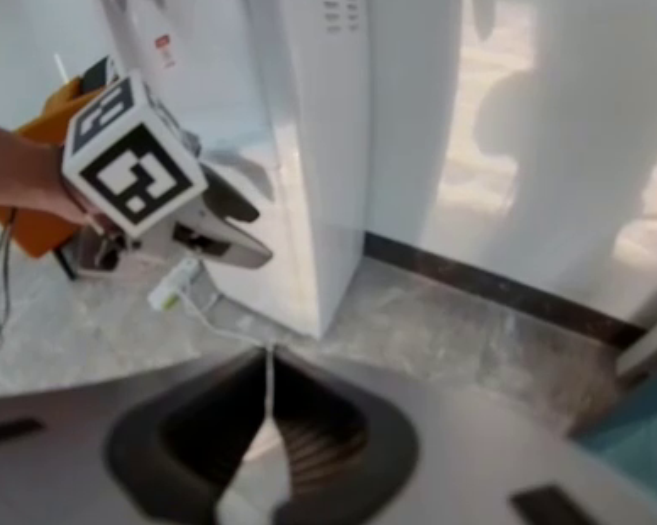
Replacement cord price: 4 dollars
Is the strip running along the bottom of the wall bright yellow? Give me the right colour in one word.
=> Black
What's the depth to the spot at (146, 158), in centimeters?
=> 11.4cm
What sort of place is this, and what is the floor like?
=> It's an indoor room with a grey, marble-look floor.
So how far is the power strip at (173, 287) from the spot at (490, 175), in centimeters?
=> 79.1cm
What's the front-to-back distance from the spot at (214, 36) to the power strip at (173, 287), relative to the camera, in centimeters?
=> 44.7cm
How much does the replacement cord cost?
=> 4 dollars
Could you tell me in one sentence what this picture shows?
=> A person's arm is next to a gripper with a black-and-white patterned marker cube, in front of a tall white appliance or cabinet, with a white cord on the floor and part of another gripper device at the bottom.
